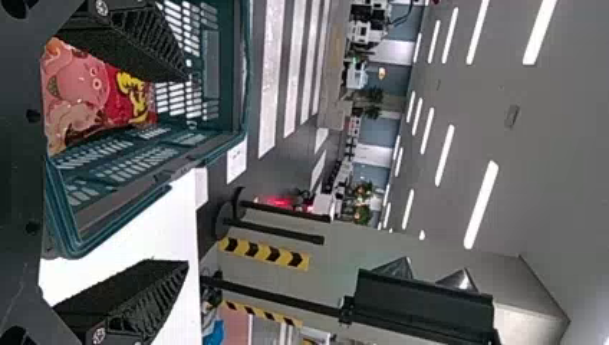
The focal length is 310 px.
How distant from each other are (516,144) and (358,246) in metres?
2.139

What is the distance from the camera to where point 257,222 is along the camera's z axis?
10.328 ft

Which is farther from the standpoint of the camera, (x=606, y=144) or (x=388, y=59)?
(x=388, y=59)

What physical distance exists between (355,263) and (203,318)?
129.9cm

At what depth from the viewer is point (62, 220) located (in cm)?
18.9

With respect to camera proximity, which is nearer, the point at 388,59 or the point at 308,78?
the point at 308,78

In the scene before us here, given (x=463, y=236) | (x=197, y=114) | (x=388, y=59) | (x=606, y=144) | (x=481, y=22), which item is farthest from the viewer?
(x=388, y=59)

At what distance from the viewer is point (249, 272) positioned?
272.3 cm

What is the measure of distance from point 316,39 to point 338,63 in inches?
81.17

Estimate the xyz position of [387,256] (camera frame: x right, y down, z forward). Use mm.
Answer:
(721, 749, 2723)

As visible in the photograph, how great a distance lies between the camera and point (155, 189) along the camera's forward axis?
27.7cm

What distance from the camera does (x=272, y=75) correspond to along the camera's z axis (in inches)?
129.76

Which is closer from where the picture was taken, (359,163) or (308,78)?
(308,78)

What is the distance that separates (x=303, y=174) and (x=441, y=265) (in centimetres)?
381.7

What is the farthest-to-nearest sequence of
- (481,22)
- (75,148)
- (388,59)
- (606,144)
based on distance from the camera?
1. (388,59)
2. (481,22)
3. (606,144)
4. (75,148)

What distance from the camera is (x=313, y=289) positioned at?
261.6 cm

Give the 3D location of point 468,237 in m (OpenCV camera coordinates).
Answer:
(2.202, 0.896, 4.153)

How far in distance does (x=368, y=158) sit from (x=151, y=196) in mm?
15029

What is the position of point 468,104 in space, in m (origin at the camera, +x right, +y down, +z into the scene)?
(2.774, -1.132, 5.233)

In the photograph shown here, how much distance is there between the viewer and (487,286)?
2.459 metres

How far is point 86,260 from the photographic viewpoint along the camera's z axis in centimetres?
40.8

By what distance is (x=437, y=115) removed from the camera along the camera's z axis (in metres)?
7.501

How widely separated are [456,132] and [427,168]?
1.912 meters
